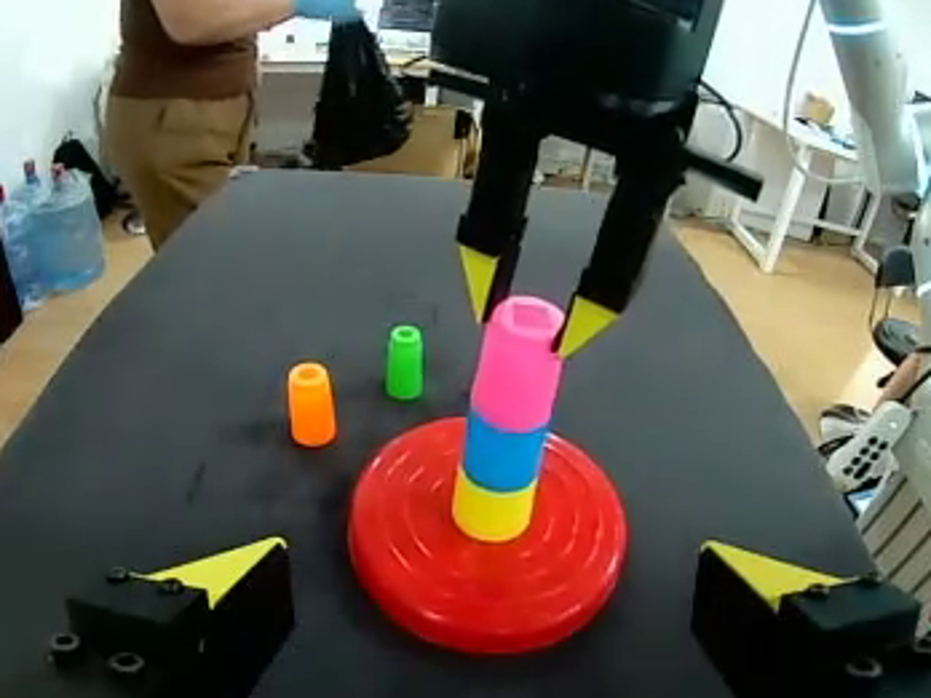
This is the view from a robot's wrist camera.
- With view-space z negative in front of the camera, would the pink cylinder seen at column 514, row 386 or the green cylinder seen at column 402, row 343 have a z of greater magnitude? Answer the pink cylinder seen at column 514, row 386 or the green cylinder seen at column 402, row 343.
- The green cylinder
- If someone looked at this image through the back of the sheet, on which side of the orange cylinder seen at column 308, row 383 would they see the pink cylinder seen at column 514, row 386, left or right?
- Left
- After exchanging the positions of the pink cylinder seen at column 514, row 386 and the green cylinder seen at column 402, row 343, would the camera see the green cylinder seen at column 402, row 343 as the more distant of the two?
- No
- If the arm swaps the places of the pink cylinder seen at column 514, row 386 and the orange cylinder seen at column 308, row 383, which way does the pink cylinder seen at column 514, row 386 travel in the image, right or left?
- Left
